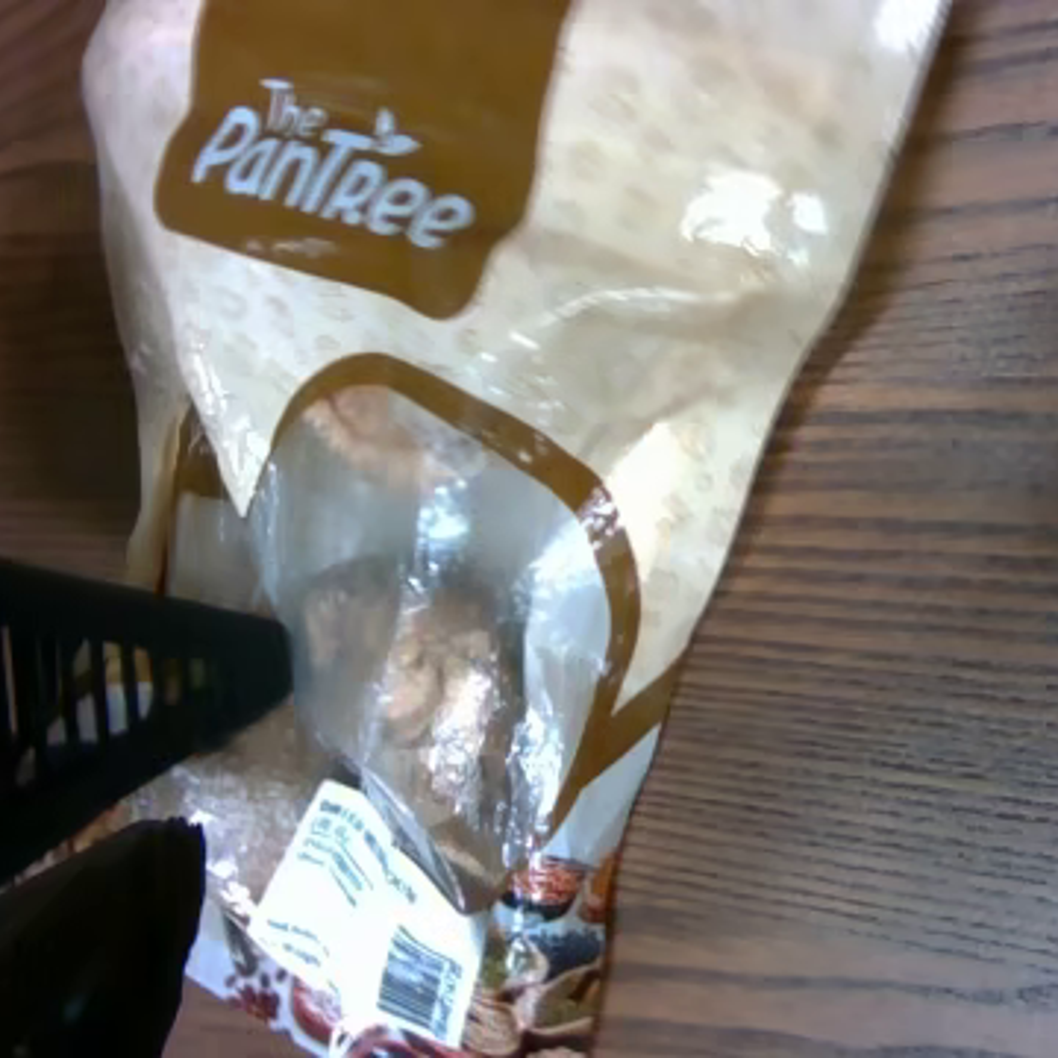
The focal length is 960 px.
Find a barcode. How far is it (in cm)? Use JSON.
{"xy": [418, 971], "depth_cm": 17.8}
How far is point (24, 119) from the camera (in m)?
0.21
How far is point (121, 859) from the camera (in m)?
0.08
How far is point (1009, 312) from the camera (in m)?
0.13
